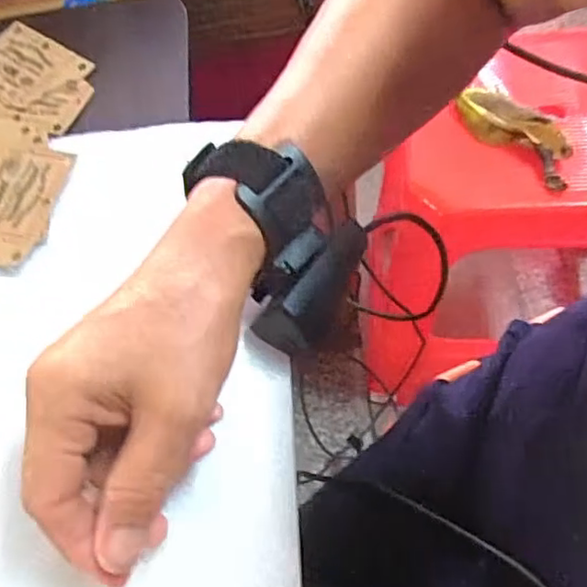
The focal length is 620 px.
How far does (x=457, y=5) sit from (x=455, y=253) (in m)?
0.423

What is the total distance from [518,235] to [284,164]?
0.481 metres

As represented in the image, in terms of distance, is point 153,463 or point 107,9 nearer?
point 153,463

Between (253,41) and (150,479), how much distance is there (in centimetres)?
38.1

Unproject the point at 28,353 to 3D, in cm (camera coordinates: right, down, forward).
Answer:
(-13.1, 3.0, 30.6)

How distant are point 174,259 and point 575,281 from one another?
3.351 ft

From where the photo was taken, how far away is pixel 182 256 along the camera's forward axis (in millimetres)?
236

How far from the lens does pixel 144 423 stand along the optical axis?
0.217 m

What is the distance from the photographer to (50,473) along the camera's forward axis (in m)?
0.214

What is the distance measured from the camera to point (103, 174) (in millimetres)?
354

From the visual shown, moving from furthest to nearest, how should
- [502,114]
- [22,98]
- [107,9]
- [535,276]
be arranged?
[535,276] > [502,114] > [107,9] > [22,98]

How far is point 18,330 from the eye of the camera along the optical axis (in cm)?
31.2

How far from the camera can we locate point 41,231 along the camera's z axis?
336 millimetres

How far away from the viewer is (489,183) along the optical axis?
673mm

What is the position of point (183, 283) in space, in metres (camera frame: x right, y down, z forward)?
(-0.041, -0.003, 0.230)

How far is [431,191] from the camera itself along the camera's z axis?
0.690 m

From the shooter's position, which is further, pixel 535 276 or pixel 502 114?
pixel 535 276

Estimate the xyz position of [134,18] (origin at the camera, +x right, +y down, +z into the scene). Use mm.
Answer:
(-115, -198, 466)

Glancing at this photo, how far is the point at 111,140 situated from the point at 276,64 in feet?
0.617

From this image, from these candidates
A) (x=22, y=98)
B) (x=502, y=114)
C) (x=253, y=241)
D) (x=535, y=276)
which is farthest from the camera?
(x=535, y=276)

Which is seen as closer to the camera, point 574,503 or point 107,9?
point 574,503

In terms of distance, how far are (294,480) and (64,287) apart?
0.514 ft

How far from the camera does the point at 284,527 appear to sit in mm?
254
